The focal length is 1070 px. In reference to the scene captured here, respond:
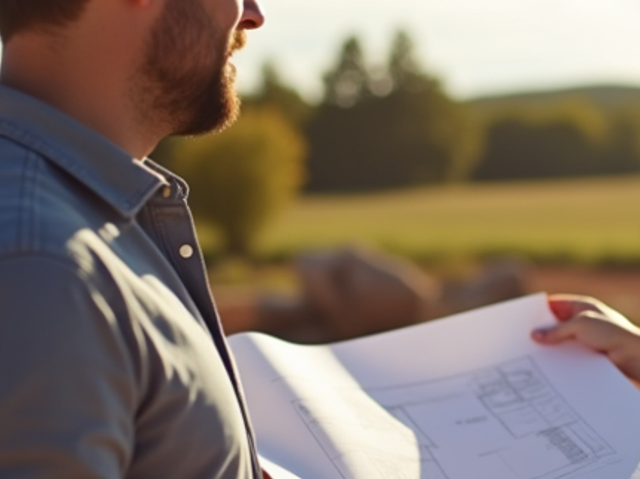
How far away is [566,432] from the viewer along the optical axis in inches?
86.7

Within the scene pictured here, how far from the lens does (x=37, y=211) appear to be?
1461 millimetres

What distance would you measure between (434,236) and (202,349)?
25.5 meters

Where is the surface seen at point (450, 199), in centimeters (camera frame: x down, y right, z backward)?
(-153, 501, -4093)

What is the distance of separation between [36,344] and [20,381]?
49mm

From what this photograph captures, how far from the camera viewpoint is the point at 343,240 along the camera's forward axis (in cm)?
2478

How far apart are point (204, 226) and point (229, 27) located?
19846 mm

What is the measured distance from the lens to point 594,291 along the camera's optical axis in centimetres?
1751

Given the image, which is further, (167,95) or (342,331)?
(342,331)

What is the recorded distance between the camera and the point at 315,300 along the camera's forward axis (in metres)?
12.9

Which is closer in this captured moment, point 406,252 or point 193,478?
point 193,478

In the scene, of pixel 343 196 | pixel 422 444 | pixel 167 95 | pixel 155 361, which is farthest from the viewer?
pixel 343 196

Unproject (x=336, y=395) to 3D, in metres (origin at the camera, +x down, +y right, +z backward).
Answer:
(0.32, 0.04, -2.25)

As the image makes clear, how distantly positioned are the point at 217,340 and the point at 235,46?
20.4 inches

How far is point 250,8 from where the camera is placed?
197cm

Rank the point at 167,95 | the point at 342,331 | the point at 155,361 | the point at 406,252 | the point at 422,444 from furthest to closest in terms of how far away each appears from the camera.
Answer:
1. the point at 406,252
2. the point at 342,331
3. the point at 422,444
4. the point at 167,95
5. the point at 155,361

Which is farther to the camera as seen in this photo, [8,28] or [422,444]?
[422,444]

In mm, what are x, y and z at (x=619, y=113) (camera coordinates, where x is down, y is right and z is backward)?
(-7133, 16851, -58578)

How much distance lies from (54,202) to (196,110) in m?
0.39

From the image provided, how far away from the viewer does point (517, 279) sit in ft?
42.6

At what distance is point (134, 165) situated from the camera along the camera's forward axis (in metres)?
1.67

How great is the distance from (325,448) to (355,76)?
51667 mm

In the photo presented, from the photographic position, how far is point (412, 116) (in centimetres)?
5029
